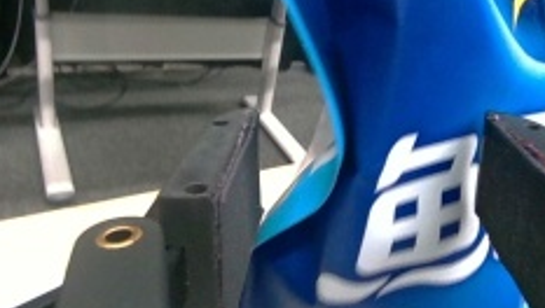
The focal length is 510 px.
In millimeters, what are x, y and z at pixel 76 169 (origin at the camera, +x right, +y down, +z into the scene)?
(-555, 41, 1512)

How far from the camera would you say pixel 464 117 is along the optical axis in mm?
99

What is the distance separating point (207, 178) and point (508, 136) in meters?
0.052

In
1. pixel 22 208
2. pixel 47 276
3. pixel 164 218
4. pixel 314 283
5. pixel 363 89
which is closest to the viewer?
pixel 164 218

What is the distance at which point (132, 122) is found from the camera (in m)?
1.767

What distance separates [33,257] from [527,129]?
1.333 feet

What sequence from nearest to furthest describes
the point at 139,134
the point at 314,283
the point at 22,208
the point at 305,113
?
the point at 314,283 → the point at 22,208 → the point at 139,134 → the point at 305,113

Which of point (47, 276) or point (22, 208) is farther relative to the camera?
point (22, 208)

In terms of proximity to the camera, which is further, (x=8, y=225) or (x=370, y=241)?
(x=8, y=225)

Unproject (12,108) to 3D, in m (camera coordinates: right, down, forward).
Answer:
(-0.837, -0.151, 1.723)

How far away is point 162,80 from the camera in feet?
6.762

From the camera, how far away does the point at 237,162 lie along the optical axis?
87 millimetres

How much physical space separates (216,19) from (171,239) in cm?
170.6

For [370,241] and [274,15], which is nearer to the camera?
[370,241]

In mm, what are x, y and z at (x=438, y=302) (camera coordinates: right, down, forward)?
(44, 39, 132)

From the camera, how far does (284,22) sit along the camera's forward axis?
69.01 inches

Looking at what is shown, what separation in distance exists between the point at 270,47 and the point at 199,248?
1.760 m

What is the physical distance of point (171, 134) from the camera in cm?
175.3

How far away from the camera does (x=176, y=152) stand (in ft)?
5.445

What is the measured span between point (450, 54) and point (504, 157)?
0.110 ft

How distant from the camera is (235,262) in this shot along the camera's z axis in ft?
0.282

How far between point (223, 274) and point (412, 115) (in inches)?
2.23

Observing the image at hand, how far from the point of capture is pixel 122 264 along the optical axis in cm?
6.5
